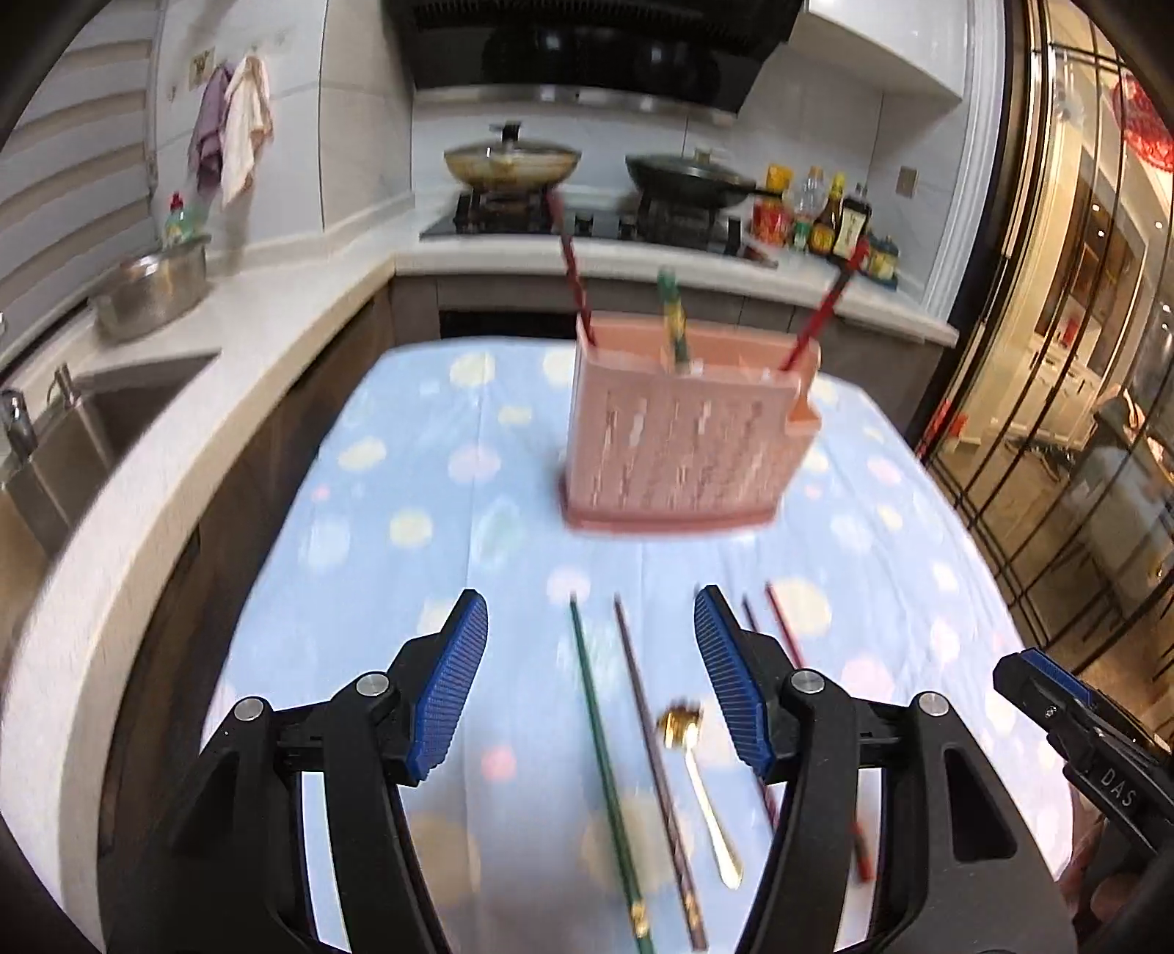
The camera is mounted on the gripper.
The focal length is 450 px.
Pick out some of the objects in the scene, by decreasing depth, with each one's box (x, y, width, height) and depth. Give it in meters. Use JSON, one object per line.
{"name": "glass sauce bottle", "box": [809, 173, 37, 84], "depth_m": 1.020}
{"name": "black gas stove", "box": [420, 192, 355, 75], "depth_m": 0.956}
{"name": "glass sauce bottle", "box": [831, 183, 41, 78], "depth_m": 0.908}
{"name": "black frying pan", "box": [626, 155, 155, 56], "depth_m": 0.807}
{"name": "stainless steel pot", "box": [445, 122, 136, 70], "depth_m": 0.752}
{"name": "pink plastic basket", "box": [564, 313, 257, 220], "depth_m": 0.287}
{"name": "red chopstick", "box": [781, 238, 88, 134], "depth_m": 0.244}
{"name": "gold spoon", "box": [657, 702, 86, 187], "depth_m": 0.226}

